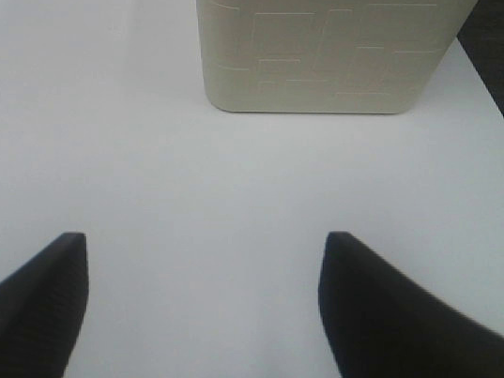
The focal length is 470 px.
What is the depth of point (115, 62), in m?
0.522
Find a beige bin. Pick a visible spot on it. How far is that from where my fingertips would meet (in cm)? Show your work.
Where the fingertips would meet: at (204, 267), depth ≈ 12.0 cm
Beige bin: at (335, 30), depth ≈ 37.6 cm
Forward = object depth - fingertip depth = 37.6 - 12.0 = 25.6 cm
Right of the fingertips ≈ 10.5 cm
Down from the fingertips ≈ -12.3 cm
Distance = √(forward² + right² + down²) = √(25.6² + 10.5² + (-12.3)²) = 30.3 cm
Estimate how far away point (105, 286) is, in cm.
36.9
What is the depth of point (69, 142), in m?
0.448
